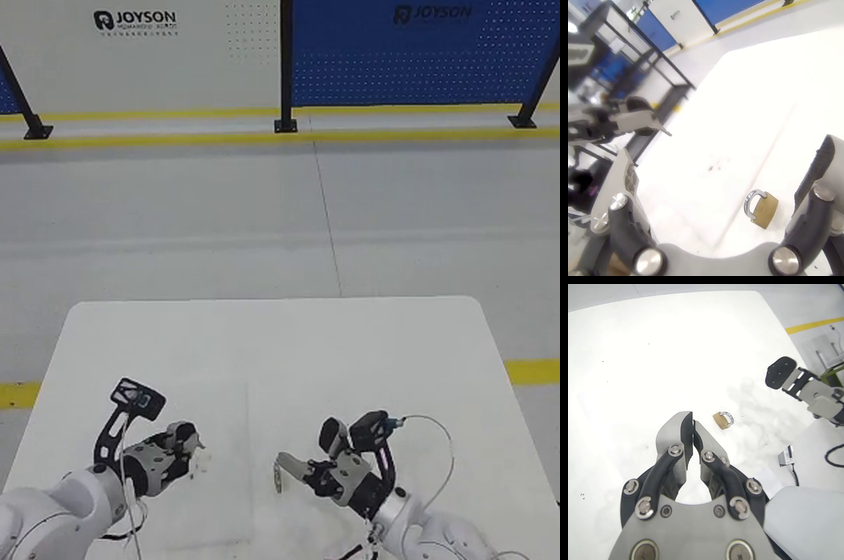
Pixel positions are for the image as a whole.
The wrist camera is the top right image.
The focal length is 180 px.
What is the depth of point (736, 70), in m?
0.560
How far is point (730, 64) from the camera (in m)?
0.619
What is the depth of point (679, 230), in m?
0.347
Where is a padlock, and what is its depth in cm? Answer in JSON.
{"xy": [763, 209], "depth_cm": 24.2}
